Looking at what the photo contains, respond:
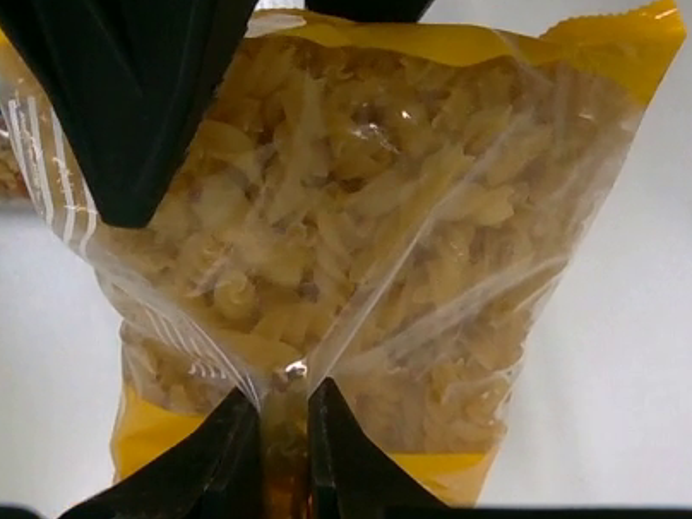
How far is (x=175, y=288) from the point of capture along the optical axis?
5.90 inches

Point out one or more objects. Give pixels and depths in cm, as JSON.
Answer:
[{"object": "yellow bag", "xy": [351, 225], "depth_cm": 15.6}]

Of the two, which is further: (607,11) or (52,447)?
(607,11)

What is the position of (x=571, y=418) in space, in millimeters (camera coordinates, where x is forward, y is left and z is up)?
(375, -125, -89)

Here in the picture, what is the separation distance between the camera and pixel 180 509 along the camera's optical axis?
7.3 centimetres

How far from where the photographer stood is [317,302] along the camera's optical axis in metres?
0.153

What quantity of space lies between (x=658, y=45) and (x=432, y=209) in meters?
0.076

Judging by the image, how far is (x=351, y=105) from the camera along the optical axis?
6.16 inches

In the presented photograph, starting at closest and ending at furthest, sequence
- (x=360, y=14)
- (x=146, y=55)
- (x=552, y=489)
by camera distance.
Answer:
(x=146, y=55) < (x=360, y=14) < (x=552, y=489)

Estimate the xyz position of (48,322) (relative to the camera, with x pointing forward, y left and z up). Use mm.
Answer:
(344, 156, -33)

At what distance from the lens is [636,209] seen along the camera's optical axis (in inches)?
15.06

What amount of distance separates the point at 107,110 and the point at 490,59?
9.3 centimetres

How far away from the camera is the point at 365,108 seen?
0.516 ft

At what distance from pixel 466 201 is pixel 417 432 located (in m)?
0.063

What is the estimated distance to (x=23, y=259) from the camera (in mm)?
344

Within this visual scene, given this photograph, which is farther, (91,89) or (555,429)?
(555,429)

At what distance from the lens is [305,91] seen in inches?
6.04
